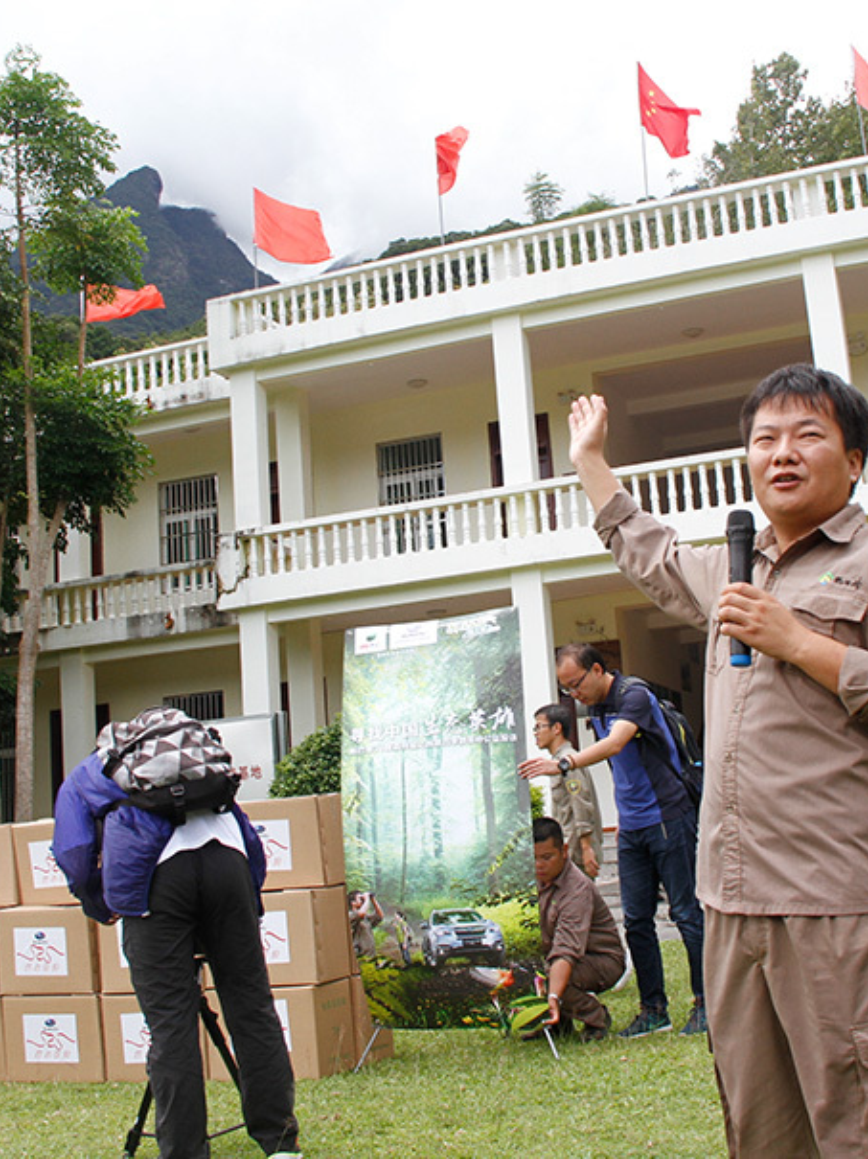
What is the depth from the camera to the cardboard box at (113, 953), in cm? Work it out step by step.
Edges: (105, 925), (118, 993)
Physical span across the line of sight ≈ 32.7 cm
Apparent span = √((118 - 105)² + (993 - 925)²) = 69 px
Focal length ≈ 1220 px
Depth = focal length · physical span / apparent span = 1220 · 32.7 / 69 = 578.2 cm
